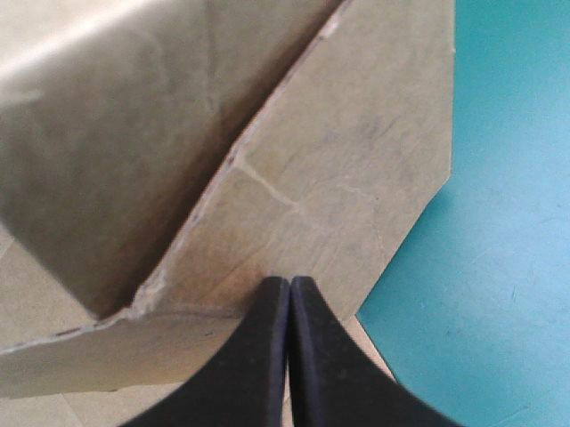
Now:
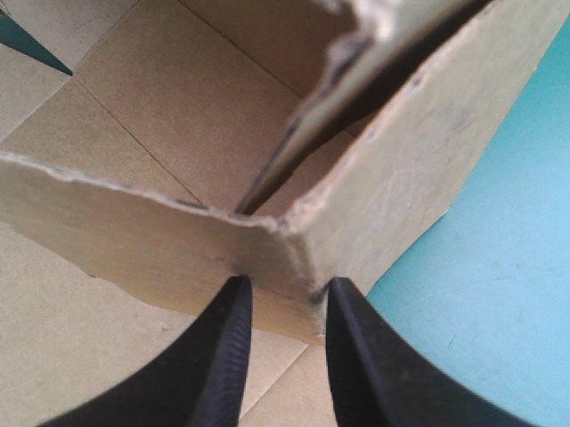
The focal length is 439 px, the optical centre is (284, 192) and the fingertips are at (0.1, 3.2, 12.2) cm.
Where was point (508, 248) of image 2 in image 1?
[545, 190]
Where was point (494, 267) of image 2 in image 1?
[536, 211]
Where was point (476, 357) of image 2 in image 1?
[540, 302]
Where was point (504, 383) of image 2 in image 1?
out of view
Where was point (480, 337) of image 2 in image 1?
[540, 282]
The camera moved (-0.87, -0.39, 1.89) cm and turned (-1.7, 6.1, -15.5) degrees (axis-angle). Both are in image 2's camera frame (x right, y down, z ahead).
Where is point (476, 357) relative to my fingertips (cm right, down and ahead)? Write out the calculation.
In image 1: (540, 302)
Lens distortion: small
With the camera's turn undone = (540, 302) rotated by (1.7, -6.1, 15.5) degrees = (446, 338)
Parallax in x = 446 - 476 = -30 px
Pixels from centre = 446 - 284 = 162 px
Depth = (focal length · move right - pixels from centre · move ahead) / parallax = (439 · (-0.87) - 162 · 1.89) / (-30) = (-381.93 - 306.18) / (-30) = -688.11 / (-30) = 22.9 cm
Right of the camera ≈ 9.9 cm
Down from the camera ≈ 8.5 cm
From the fingertips = (right, down, depth) - fingertips = (9.9, 8.5, 22.9) - (0.1, 3.2, 12.2) = (9.8, 5.3, 10.7) cm
If I closed now, would that point be between the fingertips? no
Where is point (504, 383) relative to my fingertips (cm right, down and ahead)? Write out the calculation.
In image 1: out of view, so can't triangulate
Depth by eye ≈ 22.5 cm
Right of the camera = (x - centre x) · depth / focal length = (504 - 284) · 22.5 / 439 = 11.3 cm
Down from the camera = (y - centre y) · depth / focal length = (383 - 192) · 22.5 / 439 = 9.8 cm
From the fingertips = (right, down, depth) - fingertips = (11.3, 9.8, 22.5) - (0.1, 3.2, 12.2) = (11.2, 6.6, 10.3) cm
If I closed now, would that point be between the fingertips? no
